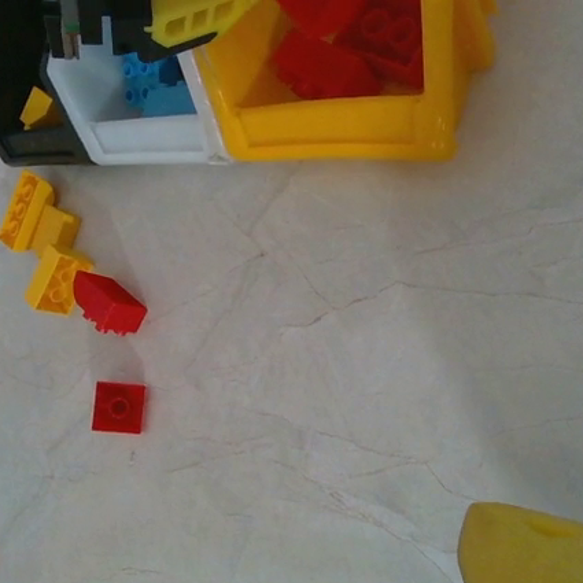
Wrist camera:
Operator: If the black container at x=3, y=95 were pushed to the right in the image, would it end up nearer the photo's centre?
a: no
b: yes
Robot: b
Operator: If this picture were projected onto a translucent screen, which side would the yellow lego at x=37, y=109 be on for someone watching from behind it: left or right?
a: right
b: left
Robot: a
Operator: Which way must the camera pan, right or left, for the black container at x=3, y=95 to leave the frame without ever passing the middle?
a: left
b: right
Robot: b
